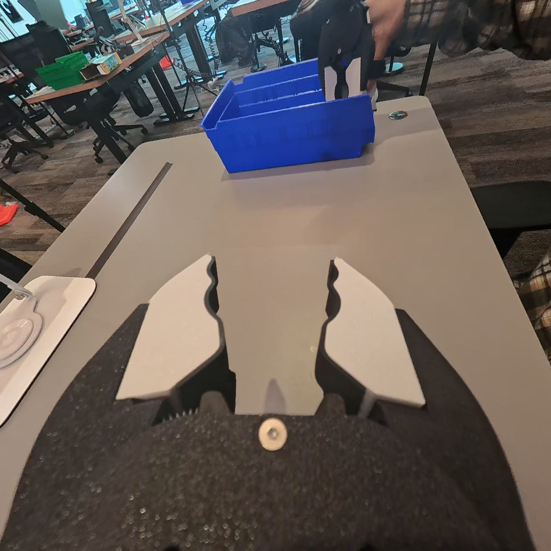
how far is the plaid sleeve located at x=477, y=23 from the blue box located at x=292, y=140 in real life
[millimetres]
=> 291 millimetres.
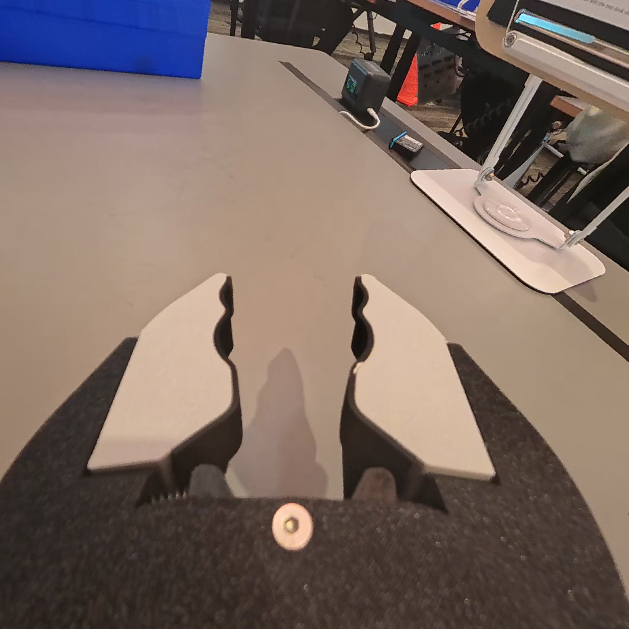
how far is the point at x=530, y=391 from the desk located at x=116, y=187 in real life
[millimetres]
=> 371 millimetres.
